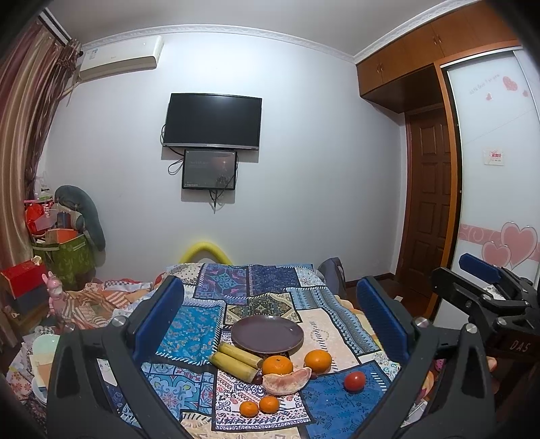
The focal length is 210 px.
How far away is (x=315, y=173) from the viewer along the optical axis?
1.747 metres

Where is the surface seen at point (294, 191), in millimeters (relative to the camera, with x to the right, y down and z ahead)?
(200, -219, 1713)

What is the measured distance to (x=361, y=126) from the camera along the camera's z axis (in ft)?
6.024

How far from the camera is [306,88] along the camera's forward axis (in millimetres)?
1626

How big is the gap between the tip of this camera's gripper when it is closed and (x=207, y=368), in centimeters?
39.8

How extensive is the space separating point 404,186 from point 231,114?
1.993 meters

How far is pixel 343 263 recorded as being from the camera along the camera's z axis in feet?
6.430

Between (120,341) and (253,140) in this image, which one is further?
(253,140)

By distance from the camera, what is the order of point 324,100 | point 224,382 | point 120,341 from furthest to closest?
point 324,100, point 224,382, point 120,341

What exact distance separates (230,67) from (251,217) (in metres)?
1.317

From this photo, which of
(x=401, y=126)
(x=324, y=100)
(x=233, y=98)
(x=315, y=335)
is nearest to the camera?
(x=315, y=335)

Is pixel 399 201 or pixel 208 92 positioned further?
pixel 399 201

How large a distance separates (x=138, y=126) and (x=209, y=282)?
1.380 metres

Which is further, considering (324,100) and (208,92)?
(324,100)

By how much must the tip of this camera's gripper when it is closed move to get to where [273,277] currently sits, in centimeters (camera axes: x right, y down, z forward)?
(1.3, 21.4, 71.7)

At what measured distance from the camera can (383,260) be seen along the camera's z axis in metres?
2.142

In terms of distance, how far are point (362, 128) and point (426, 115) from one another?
818 mm

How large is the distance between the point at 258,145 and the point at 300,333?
134.5cm

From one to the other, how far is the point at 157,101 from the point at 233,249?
1.382m

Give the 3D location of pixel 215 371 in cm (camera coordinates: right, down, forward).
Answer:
(-12.1, 33.8, 35.2)

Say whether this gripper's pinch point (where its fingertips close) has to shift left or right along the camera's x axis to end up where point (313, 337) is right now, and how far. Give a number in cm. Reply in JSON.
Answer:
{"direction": "right", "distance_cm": 12.0}

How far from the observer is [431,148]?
5.271 ft

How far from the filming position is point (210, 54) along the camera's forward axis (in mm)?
1344

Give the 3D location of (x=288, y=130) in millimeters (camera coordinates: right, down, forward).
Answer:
(145, -732, 1630)

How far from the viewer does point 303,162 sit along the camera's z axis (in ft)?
5.583

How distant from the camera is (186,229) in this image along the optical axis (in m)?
1.511

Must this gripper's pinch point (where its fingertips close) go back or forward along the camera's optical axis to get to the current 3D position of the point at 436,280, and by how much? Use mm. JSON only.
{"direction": "back", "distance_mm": 28}
